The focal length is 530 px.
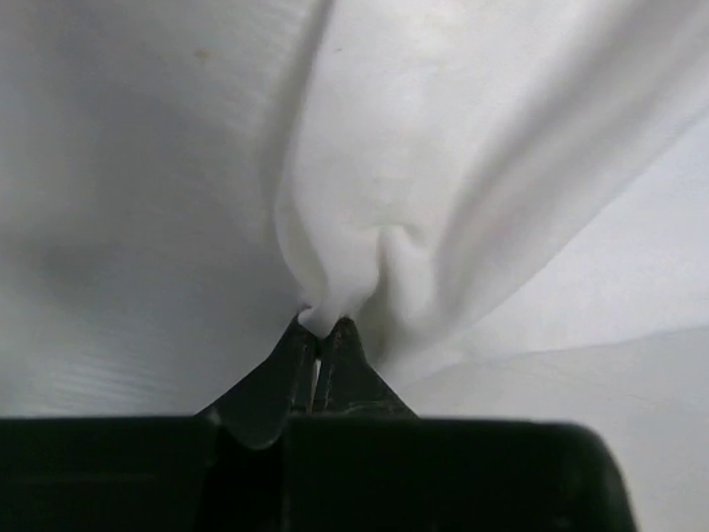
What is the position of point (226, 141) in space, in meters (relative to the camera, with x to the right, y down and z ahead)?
(-0.028, -0.027, 0.113)

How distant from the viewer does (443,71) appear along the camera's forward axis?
0.372ft

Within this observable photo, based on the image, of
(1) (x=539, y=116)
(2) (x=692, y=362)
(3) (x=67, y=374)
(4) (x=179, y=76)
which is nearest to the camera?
(4) (x=179, y=76)

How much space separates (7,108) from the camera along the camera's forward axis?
10.0 cm

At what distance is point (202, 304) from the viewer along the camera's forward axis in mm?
138

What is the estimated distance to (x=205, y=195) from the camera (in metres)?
0.120

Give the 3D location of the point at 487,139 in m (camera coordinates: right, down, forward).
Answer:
(0.031, -0.030, 0.125)

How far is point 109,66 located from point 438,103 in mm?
68

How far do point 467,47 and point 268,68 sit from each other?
4.2 centimetres

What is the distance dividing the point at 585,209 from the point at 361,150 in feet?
0.206

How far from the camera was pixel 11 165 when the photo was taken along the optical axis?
10.7 centimetres

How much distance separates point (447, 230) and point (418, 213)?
0.034 ft

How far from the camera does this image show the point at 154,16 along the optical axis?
96 mm

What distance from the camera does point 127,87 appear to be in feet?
0.335

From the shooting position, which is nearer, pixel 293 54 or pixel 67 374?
pixel 293 54

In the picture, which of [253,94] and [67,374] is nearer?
[253,94]

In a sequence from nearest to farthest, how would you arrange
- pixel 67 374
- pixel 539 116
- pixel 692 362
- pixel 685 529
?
1. pixel 539 116
2. pixel 67 374
3. pixel 692 362
4. pixel 685 529

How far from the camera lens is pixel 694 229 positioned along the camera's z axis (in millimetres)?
154

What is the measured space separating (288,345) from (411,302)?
4.5 cm

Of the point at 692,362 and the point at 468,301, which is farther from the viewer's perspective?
the point at 692,362

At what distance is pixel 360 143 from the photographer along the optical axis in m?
0.119

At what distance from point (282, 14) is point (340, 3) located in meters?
0.011

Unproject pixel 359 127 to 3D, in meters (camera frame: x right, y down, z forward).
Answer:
(0.001, -0.031, 0.117)
